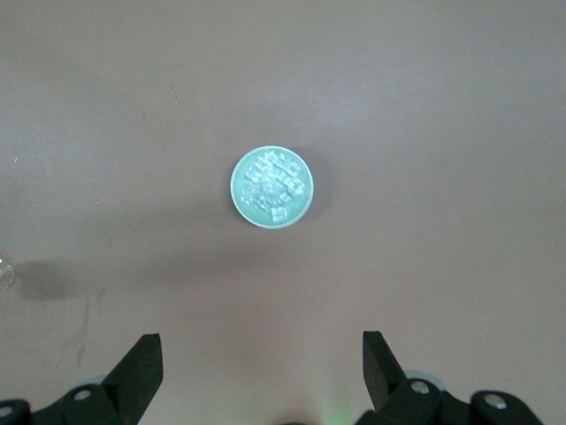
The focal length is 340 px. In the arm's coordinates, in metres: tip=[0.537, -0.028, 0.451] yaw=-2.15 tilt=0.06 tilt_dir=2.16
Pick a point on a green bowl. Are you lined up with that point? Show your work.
Green bowl: at (271, 185)
Spot straight below the gripper: (282, 205)
Gap right in the image ~ -0.017 m
Gap up in the image ~ 0.035 m
Image right, in the arm's axes = (cos(yaw), sin(yaw)) = (cos(-2.15), sin(-2.15)) = (-0.547, -0.837)
Image up, in the arm's axes = (-sin(yaw), cos(yaw)) = (0.837, -0.547)
Move = gap right * image right + gap up * image up = -0.017 * (-0.547, -0.837) + 0.035 * (0.837, -0.547) = (0.039, -0.005) m
Goal = tip + move = (0.537, -0.028) + (0.039, -0.005) = (0.576, -0.033) m
Distance to move = sqrt(0.039**2 + (-0.005)**2) = 0.039 m
Lined up (within 0.02 m)? 0.039 >= 0.02, so no
